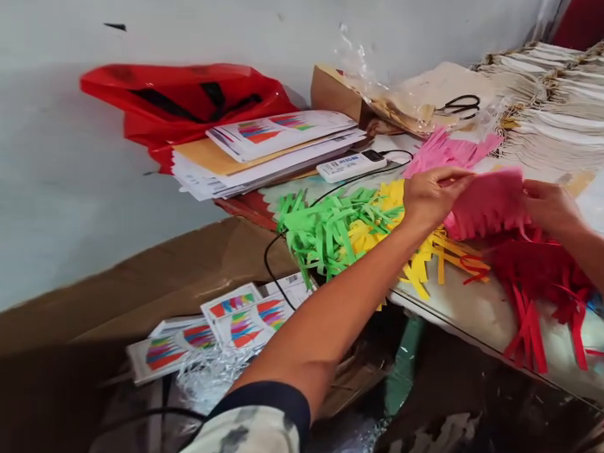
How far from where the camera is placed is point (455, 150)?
1.935 ft

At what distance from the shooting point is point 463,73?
2.217 ft

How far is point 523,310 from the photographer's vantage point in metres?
0.290

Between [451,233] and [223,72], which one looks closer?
[451,233]

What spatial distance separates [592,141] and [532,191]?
12.28 inches

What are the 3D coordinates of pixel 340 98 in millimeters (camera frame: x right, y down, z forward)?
(80, -388, 630)

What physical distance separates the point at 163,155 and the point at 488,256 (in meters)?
0.687

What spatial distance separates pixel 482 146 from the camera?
21.59 inches

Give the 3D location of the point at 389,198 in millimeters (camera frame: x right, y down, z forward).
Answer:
(158, -71, 509)

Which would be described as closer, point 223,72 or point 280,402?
point 280,402

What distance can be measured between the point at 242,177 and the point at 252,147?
82 mm

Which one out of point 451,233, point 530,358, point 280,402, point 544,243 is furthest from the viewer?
point 451,233

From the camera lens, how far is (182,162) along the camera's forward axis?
67.8 cm

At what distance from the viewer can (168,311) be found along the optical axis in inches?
42.60

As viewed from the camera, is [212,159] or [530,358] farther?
[212,159]

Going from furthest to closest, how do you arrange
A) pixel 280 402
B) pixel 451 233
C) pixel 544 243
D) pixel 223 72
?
pixel 223 72 → pixel 451 233 → pixel 544 243 → pixel 280 402

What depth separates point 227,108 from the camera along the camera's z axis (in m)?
0.693

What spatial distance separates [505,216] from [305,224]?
1.099ft

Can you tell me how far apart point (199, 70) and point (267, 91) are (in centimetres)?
15.6

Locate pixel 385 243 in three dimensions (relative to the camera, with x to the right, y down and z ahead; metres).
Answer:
(0.092, 0.028, 0.312)

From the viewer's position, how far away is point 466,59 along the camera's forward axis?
3.539 ft

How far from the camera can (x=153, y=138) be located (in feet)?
2.424

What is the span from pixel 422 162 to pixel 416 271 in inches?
12.98
